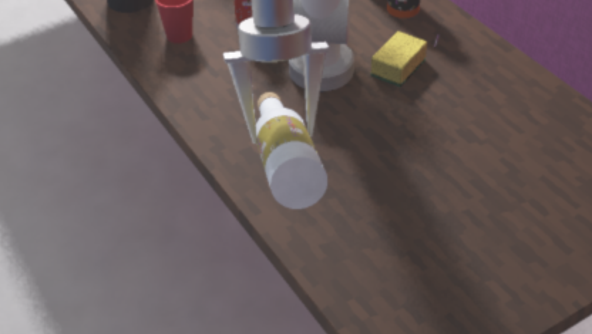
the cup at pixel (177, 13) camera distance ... 1.5m
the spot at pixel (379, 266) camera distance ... 1.2m
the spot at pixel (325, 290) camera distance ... 1.2m
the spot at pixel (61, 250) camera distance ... 2.0m
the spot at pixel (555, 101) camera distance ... 1.4m
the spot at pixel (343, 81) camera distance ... 1.4m
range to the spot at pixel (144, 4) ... 1.6m
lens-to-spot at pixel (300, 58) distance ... 1.4m
